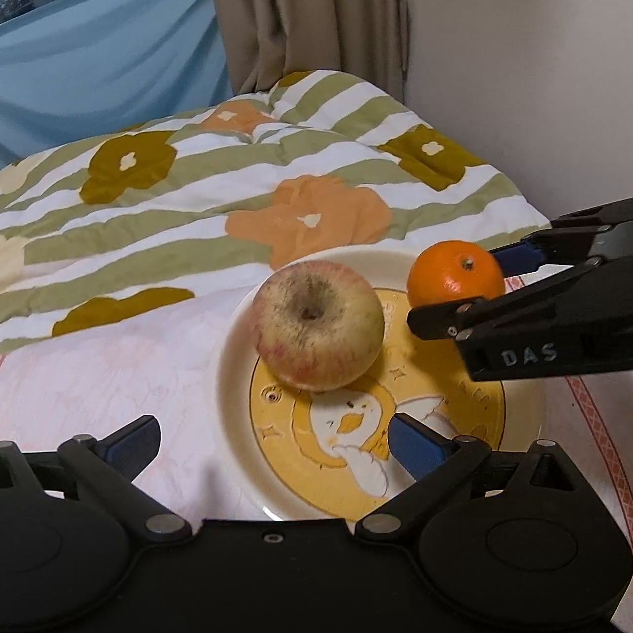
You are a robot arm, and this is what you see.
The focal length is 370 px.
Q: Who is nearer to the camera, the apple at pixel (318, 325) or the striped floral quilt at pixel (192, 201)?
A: the apple
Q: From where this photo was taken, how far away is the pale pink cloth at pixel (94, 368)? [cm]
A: approximately 25.2 cm
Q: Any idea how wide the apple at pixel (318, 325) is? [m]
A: approximately 0.069 m
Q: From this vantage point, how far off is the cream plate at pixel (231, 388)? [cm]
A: approximately 20.8 cm
